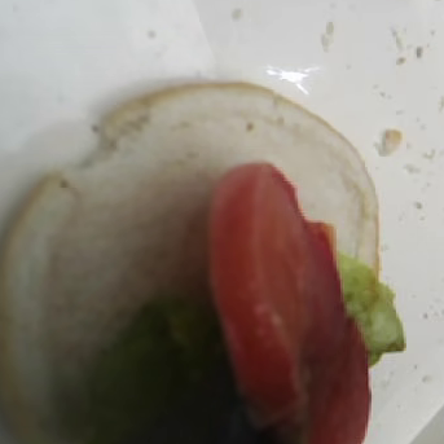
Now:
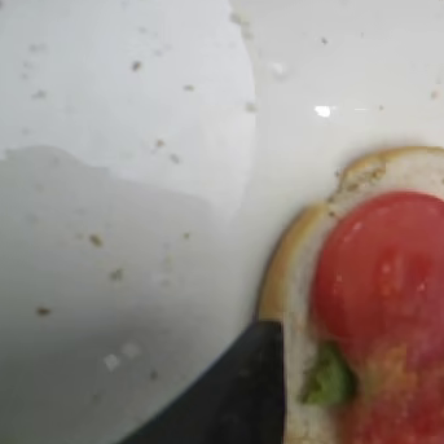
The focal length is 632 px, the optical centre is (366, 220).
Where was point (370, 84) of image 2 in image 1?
[126, 2]
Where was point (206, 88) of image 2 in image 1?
out of view
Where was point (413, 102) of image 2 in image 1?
[205, 26]
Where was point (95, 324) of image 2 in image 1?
out of view
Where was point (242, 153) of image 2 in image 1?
out of view
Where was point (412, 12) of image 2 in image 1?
out of view
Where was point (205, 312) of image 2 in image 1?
out of view
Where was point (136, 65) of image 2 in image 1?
out of view
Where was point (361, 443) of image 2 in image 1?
out of view
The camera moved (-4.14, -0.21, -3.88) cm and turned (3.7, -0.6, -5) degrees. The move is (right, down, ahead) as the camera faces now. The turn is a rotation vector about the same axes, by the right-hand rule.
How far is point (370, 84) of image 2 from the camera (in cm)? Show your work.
Match in image 1: (126, 2)
Lens distortion: small
With the camera's turn undone = (126, 2) rotated by (-3.7, 0.6, 5) degrees = (156, 28)
Parallax in x = 156 - 370 = -214 px
Pixels from centre = 156 - 366 = -210 px
Depth = (focal length * move right - pixels from centre * move ahead) / parallax = (632 * (-4.14) - (-210) * (-3.88)) / (-214) = (-2616.48 - 814.8) / (-214) = -3431.28 / (-214) = 16.0 cm
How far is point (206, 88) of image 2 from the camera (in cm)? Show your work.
Match in image 1: out of view, so can't triangulate
Estimated depth: about 13.3 cm
